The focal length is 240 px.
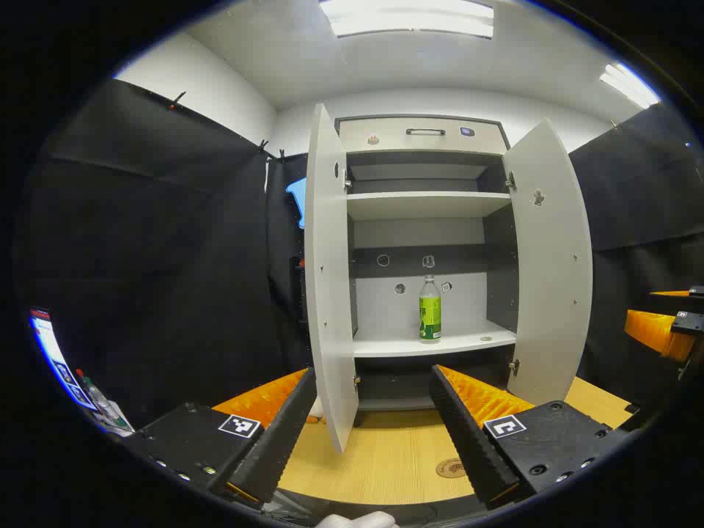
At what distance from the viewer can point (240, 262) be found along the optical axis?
968mm

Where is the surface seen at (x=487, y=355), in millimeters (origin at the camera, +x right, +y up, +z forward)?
(445, -351, 647)

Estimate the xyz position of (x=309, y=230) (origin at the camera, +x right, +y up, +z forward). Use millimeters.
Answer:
(-66, 58, 360)

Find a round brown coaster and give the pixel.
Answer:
[451,468]

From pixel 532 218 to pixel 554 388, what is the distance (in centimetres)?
41.1

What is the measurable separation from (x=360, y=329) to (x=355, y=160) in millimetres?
554

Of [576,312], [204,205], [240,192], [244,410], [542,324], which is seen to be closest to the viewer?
[244,410]

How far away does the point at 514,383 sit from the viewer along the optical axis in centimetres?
41.7

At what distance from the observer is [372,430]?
1.489ft

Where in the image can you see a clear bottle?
(430, 309)

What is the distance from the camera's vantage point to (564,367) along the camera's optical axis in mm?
256

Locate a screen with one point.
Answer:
(53, 352)

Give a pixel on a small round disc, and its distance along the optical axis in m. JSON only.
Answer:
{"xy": [486, 339], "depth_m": 0.524}

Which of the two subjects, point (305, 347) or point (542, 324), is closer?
point (542, 324)

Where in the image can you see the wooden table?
(383, 455)

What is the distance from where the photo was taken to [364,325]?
2.255 feet

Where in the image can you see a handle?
[424,132]

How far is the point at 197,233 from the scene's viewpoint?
755 mm

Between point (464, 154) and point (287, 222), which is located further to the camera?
point (287, 222)

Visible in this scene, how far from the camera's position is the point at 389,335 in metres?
0.678

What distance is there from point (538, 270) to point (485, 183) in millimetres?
362

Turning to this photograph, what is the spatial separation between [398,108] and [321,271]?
1.608 metres

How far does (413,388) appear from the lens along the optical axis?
24.19 inches
